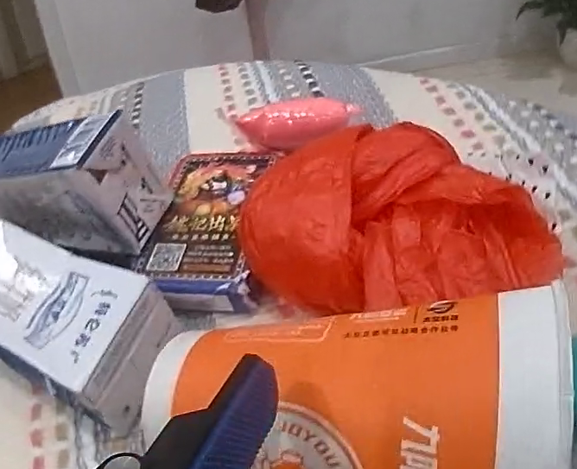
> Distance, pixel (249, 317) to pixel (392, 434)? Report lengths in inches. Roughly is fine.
About 5 inches.
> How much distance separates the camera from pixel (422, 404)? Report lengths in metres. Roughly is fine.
Roughly 0.11 metres from the viewpoint.
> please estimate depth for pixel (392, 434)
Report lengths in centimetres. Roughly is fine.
Maybe 11 centimetres.
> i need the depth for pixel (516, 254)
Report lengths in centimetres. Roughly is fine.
Looks like 18 centimetres.
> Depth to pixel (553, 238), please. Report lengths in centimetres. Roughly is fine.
Looks like 18 centimetres.
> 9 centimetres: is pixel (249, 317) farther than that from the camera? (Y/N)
Y
